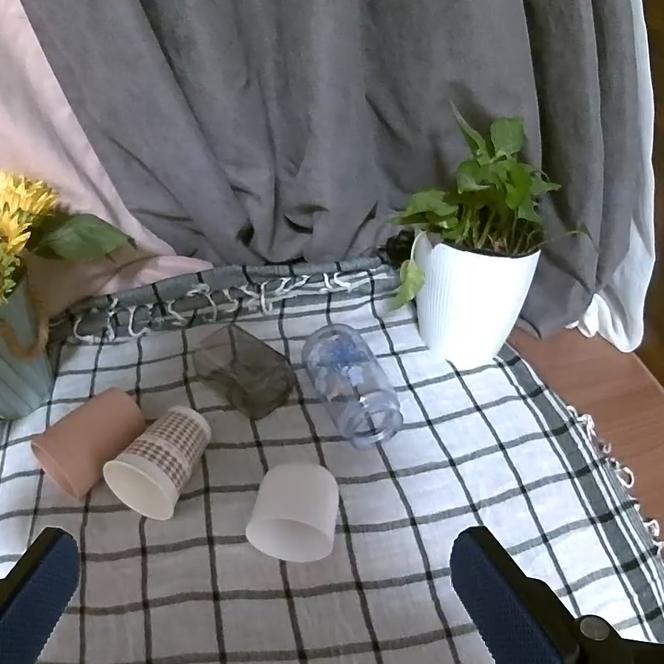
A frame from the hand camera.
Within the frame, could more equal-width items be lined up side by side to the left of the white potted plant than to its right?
yes
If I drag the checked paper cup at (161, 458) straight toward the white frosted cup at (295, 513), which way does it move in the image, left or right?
right
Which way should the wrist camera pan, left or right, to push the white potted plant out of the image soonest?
left
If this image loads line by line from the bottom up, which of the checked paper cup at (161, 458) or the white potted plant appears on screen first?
the checked paper cup
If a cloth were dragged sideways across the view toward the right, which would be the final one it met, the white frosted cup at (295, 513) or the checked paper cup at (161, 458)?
the white frosted cup
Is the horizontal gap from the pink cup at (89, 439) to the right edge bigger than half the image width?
yes
